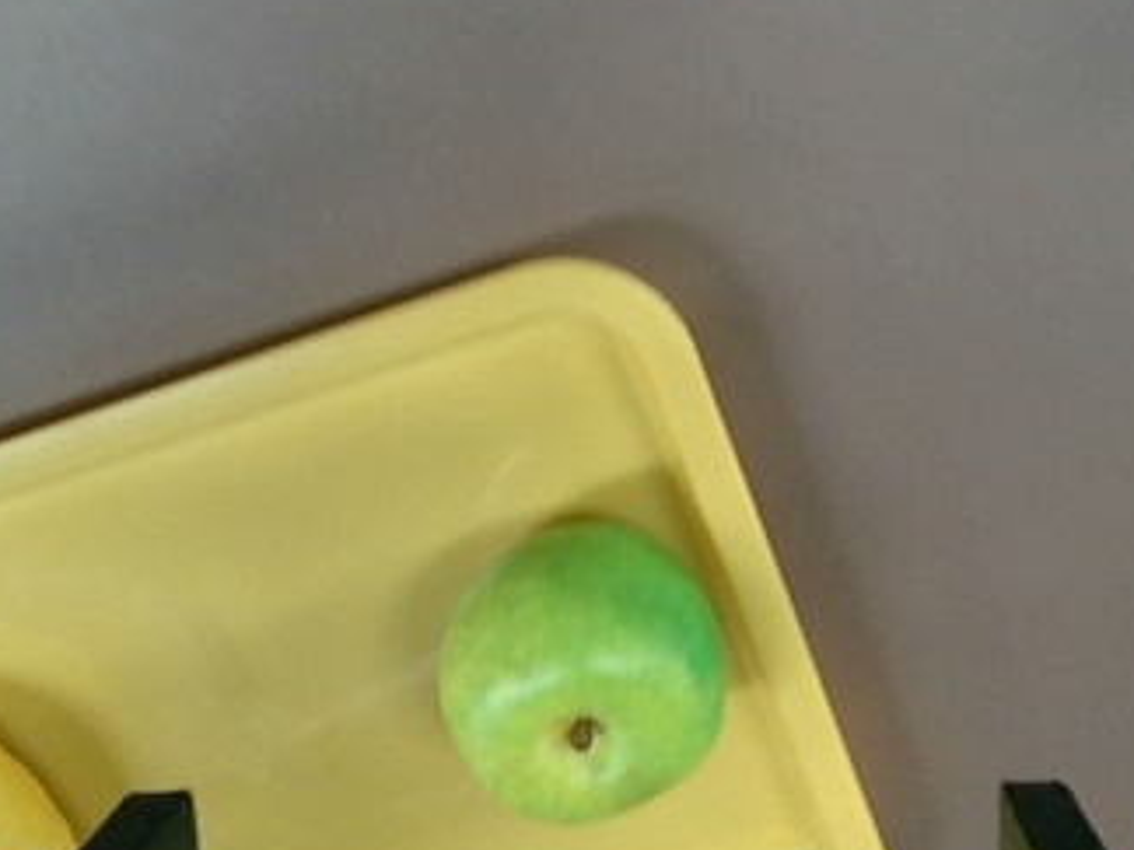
Operator: Across the image, toward the apple near [579, 669], which way does the tray near [260, 526] need to go? Left or right?
Robot: Right.
Operator: Relative to the photo, should the apple near [579, 669] be pushed down or up so it arrives at the tray near [260, 526]?
Robot: Up.
Operator: With fingers that open to 2 inches, is the apple near [579, 669] narrow enough for the gripper to close around it?
Robot: No.
